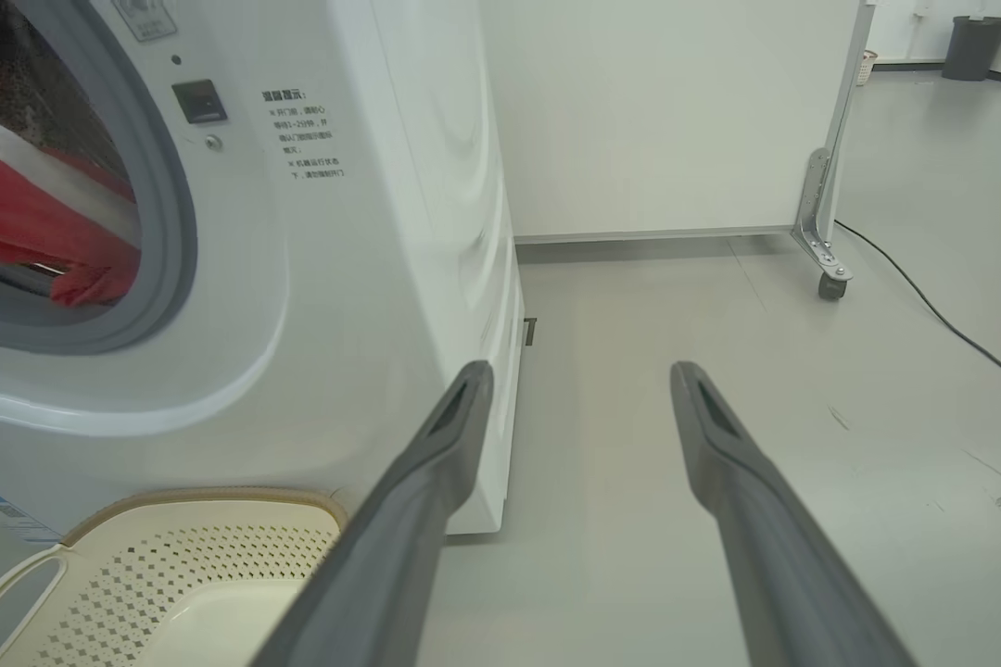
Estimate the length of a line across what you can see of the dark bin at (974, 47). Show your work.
Real span ≈ 26.0 cm
Edge pixels: (950, 42), (997, 52)
Apparent span = √((997 − 950)² + (52 − 42)²) = 48 px
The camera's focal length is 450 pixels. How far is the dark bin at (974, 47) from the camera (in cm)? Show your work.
Distance = focal length × real span / apparent span = 450 × 26.0 / 48 = 243.8 cm
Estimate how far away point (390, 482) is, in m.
0.077
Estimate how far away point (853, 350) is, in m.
0.733
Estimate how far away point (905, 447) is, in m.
0.580
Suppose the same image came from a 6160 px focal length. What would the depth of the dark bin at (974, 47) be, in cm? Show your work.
Distance = focal length × real span / apparent span = 6160 × 26.0 / 48 = 3336.7 cm
